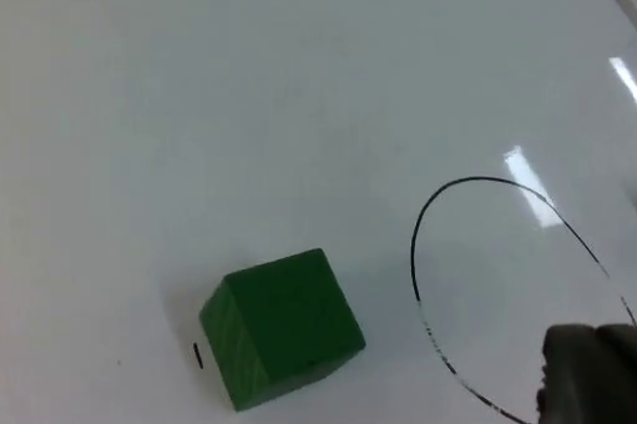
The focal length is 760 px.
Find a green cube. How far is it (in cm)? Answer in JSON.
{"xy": [279, 328], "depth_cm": 31.7}
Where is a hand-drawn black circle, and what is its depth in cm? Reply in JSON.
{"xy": [514, 294], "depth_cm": 43.7}
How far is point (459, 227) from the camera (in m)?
0.450
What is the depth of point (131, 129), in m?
0.409
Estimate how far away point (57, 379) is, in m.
0.327
